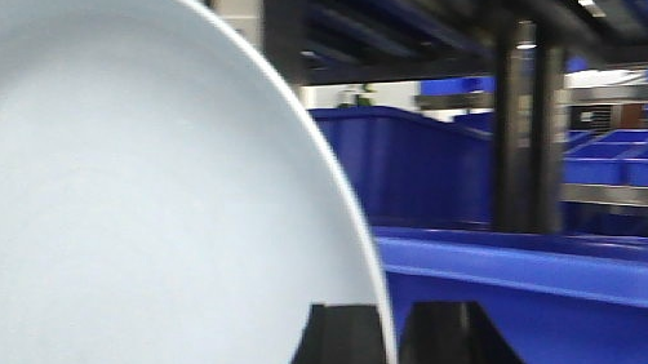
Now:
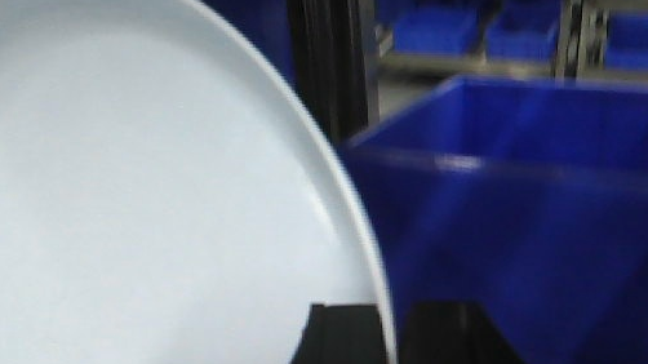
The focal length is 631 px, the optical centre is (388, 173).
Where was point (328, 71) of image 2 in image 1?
[528, 206]
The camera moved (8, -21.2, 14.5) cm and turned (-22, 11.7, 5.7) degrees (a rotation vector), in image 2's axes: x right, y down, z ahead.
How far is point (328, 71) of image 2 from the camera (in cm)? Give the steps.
Match in image 1: (528, 206)
Lens distortion: small
Corrected for the turn = (528, 206) rotated by (22, -11.7, -5.7) degrees = (390, -51)
Disparity in y = -51 - 71 = -122 px
Pixels from centre = -51 - 173 = -224 px
Depth = (focal length × move down - pixels from centre × move ahead) / disparity = (631 × (-21.2) - (-224) × 14.5) / (-122) = (-13377.2 - (-3248)) / (-122) = -10129.2 / (-122) = 83.0 cm
